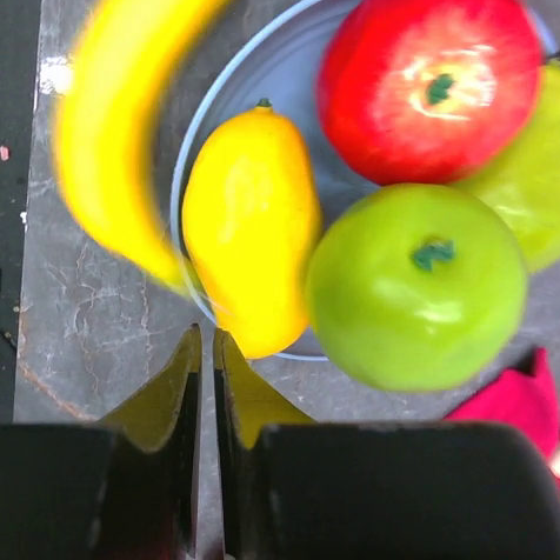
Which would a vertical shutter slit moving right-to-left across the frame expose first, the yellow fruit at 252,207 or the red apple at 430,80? the red apple
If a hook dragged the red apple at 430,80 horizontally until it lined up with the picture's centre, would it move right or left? left
